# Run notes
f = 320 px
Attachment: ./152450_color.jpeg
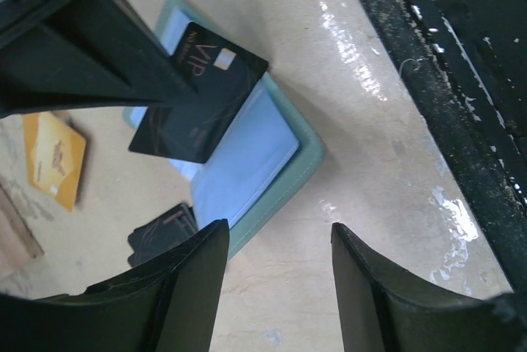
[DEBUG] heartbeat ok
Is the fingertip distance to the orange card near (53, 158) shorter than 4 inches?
No.
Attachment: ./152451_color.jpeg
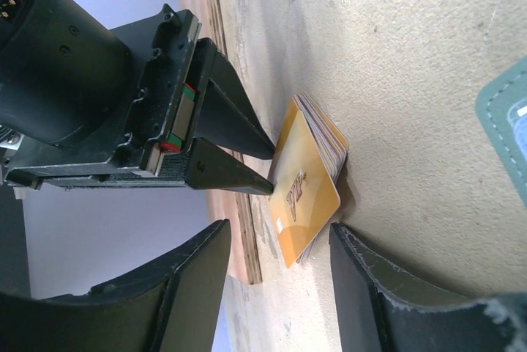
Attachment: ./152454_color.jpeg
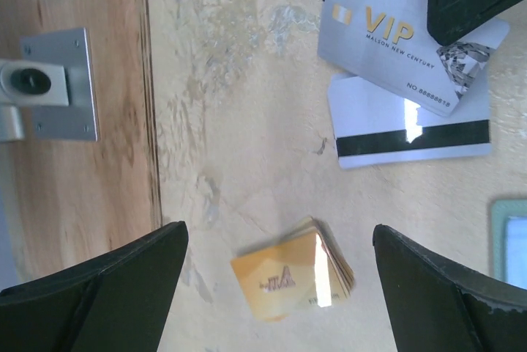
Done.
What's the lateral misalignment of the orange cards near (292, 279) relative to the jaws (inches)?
0.2 inches right.
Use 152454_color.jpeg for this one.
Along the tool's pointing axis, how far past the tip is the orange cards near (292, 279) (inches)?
0.8 inches.
